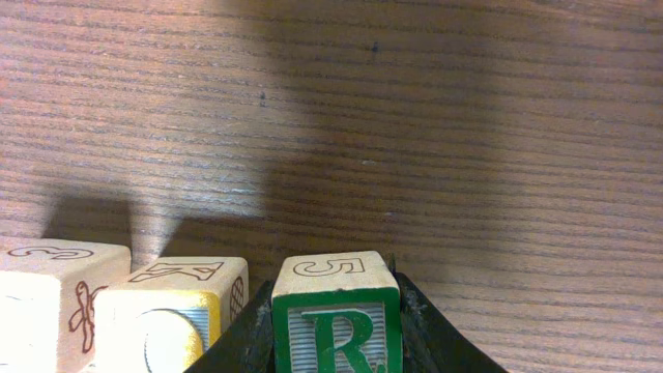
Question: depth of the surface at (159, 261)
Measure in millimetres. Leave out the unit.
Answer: 101

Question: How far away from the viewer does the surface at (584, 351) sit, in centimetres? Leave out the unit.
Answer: 11.1

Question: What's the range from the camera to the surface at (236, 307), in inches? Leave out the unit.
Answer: 3.6

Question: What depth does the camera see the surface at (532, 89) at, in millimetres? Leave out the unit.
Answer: 106

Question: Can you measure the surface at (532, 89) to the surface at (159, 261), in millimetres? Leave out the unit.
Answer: 128

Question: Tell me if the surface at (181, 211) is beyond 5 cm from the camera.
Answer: yes

